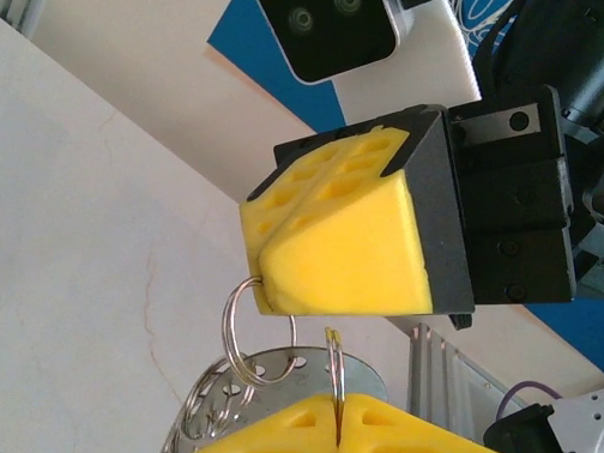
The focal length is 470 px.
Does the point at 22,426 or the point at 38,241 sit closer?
the point at 22,426

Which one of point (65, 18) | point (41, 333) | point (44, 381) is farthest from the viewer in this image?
point (65, 18)

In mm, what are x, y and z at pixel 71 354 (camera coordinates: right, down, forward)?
(-167, 93, 348)

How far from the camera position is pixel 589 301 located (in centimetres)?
64.8

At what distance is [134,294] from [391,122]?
345mm

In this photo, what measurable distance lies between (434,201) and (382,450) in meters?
0.067

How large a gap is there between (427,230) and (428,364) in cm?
57.8

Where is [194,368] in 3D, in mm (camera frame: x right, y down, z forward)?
(-91, 121, 403)

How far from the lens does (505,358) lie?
0.714 meters

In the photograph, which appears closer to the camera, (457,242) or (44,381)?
(457,242)

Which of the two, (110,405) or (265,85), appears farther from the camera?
(265,85)

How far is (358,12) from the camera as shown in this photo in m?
0.148

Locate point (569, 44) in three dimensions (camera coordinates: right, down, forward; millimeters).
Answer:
(110, -75, 188)

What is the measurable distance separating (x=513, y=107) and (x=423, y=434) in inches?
4.41

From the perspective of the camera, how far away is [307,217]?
0.106 m

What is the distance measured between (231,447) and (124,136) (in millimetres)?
587

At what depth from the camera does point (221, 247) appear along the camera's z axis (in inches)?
21.74

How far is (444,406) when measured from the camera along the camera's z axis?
583 mm

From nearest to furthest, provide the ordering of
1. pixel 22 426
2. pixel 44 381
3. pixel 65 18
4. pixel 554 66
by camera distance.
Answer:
pixel 554 66 < pixel 22 426 < pixel 44 381 < pixel 65 18

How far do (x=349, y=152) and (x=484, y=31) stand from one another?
0.520 metres

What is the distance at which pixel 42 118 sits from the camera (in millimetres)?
529

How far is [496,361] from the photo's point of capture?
2.360 feet

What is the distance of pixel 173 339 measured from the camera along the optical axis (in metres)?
0.413
